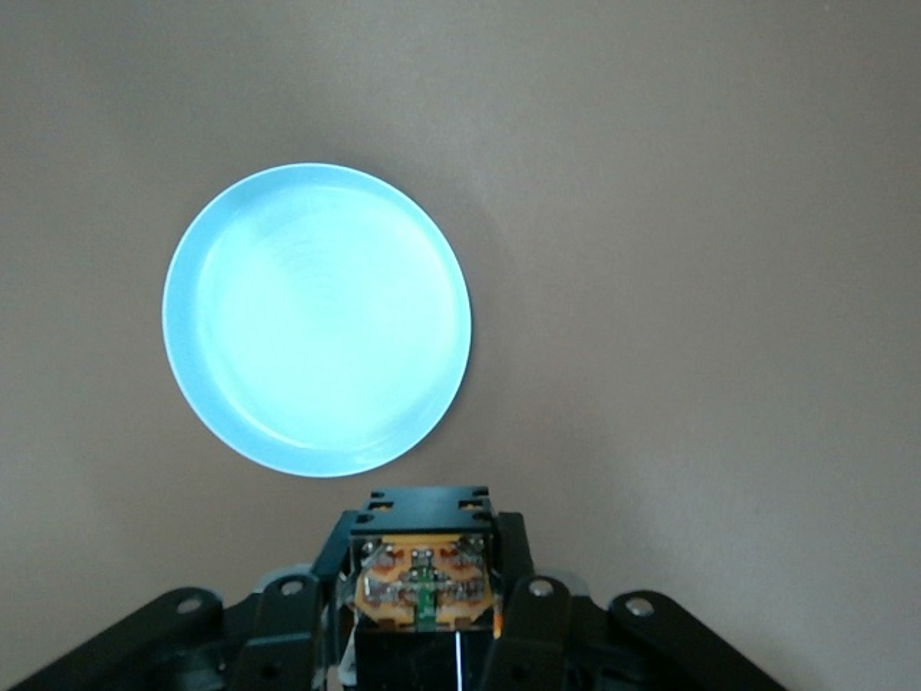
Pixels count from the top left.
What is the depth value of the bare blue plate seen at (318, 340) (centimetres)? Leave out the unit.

34.9

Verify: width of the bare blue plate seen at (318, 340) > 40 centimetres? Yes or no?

no

